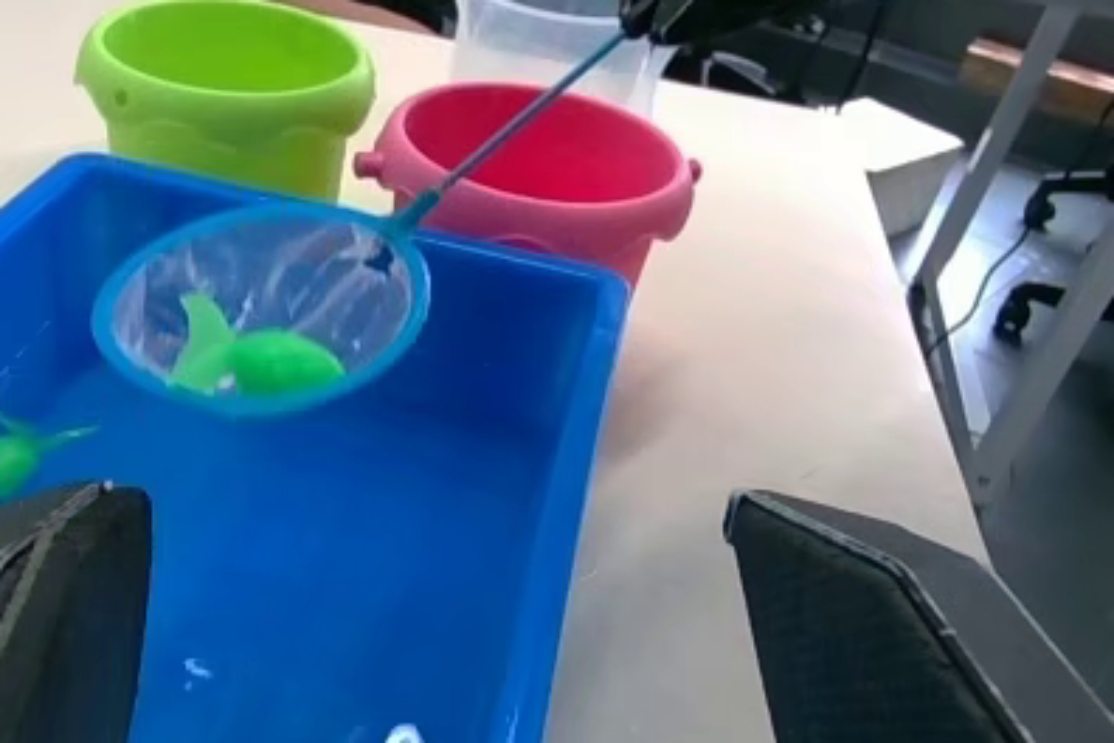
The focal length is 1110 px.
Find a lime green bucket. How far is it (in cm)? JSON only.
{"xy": [170, 91], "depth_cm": 42.0}
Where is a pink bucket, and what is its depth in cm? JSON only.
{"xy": [544, 204], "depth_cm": 36.6}
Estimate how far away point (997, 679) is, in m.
0.065
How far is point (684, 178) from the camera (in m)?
0.396
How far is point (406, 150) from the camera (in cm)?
39.6
